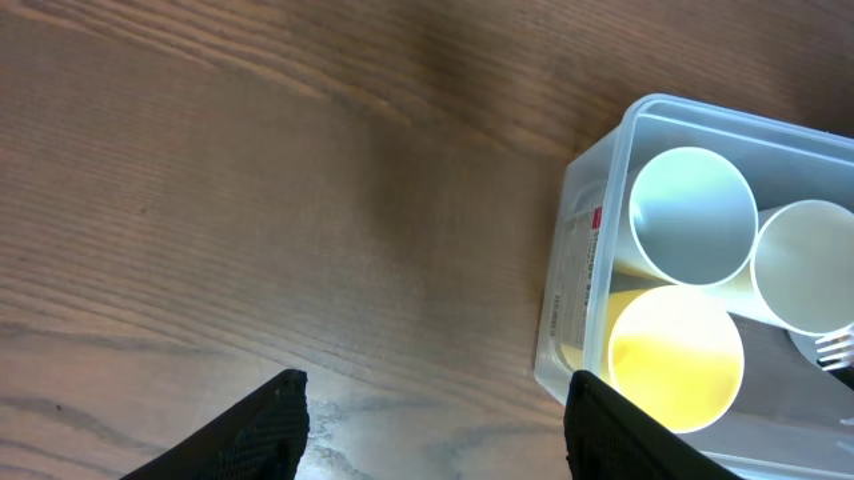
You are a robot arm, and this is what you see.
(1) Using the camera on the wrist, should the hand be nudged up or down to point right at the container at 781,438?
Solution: Down
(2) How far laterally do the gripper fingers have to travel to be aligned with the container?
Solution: Right: 265 mm
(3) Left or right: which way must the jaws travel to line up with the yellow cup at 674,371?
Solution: Right
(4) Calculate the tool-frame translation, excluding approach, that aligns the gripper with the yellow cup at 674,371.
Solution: Right: 137 mm, then down: 98 mm
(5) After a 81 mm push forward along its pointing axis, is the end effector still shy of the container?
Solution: Yes
